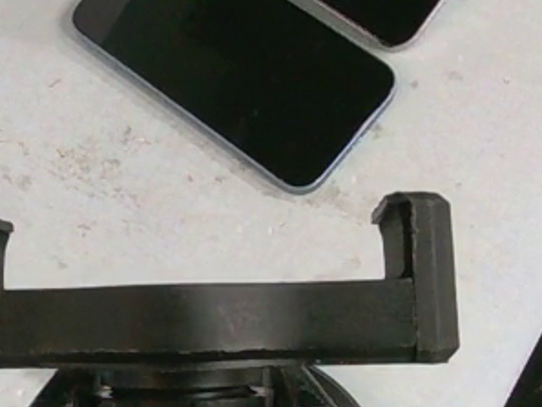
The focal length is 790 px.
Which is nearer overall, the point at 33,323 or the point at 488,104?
the point at 33,323

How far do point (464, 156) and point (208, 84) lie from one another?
116 mm

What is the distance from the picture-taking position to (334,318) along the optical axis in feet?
0.357

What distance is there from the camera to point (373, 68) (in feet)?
1.164

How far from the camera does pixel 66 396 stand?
0.111 meters

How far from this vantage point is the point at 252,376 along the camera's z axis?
0.388 ft

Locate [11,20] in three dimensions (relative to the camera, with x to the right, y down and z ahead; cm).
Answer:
(-12.9, -9.0, 38.8)

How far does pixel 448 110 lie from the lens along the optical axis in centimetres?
35.0

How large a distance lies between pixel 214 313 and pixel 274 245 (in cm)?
22.7

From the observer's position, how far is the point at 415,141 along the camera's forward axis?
347 millimetres

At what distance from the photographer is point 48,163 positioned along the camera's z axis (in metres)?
0.358

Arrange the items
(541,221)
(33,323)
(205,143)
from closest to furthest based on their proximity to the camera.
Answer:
(33,323) → (541,221) → (205,143)

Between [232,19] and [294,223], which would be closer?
[294,223]

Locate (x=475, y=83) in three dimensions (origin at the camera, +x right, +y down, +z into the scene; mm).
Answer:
(88, -52, 354)

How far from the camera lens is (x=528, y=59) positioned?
356 mm

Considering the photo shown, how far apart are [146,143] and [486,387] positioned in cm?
17.9

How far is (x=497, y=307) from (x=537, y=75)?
105 millimetres

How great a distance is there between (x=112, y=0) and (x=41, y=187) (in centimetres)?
9.6

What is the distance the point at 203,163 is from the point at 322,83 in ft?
0.207

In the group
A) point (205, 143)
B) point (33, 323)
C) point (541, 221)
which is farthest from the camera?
point (205, 143)

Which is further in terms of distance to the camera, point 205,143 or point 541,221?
point 205,143

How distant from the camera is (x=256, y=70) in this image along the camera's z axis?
35.9 centimetres

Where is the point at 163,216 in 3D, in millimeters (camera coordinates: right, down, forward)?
(-48, 6, 344)
